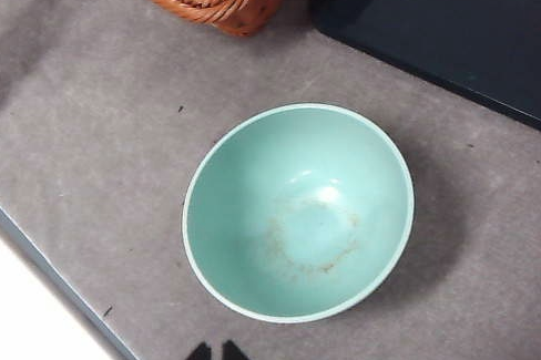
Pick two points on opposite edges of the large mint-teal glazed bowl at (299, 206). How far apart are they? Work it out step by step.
Actual span ≈ 12.2 cm
Edge pixels: (183, 213), (412, 213)
Apparent span = 412 − 183 = 229 px
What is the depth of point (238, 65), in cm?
36.7
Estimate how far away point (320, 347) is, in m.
0.28
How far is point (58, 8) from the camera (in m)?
0.47
